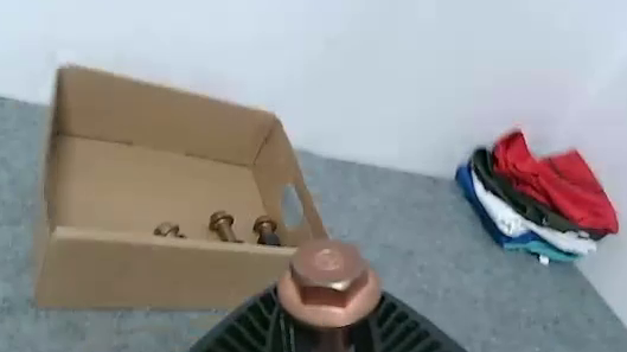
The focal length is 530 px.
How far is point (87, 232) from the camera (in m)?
0.303
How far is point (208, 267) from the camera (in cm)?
35.4
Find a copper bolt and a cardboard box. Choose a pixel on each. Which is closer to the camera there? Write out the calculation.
Copper bolt: at (330, 290), depth ≈ 11.3 cm
Cardboard box: at (142, 154), depth ≈ 47.8 cm
Depths: 11.3 < 47.8
Closer: copper bolt
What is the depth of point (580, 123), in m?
0.784
